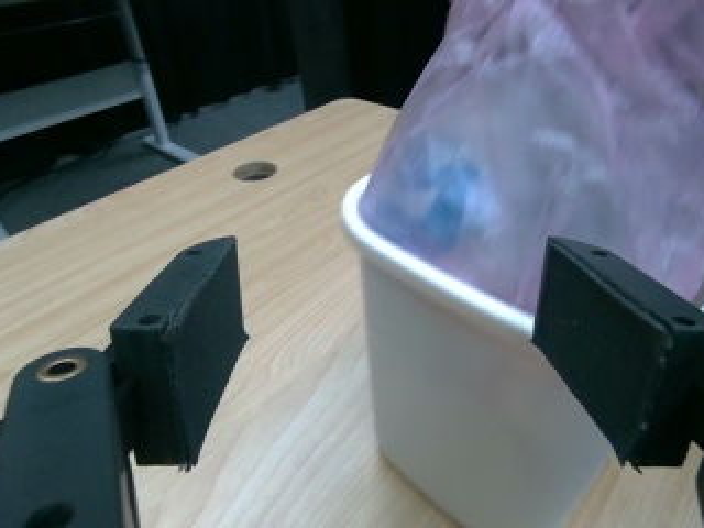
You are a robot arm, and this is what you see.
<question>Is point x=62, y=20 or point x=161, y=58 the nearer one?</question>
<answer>Point x=62, y=20.</answer>
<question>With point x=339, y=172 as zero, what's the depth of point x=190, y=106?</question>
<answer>1.9 m.</answer>
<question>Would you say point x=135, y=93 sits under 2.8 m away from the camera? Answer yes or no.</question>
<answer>Yes.</answer>
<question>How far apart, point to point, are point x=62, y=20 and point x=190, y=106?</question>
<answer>0.7 m.</answer>
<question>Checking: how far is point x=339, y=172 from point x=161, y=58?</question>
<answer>2.0 m.</answer>
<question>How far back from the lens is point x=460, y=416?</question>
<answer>0.2 m.</answer>
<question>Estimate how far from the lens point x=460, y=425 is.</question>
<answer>0.2 m.</answer>
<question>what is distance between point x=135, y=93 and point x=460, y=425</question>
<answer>2.2 m.</answer>
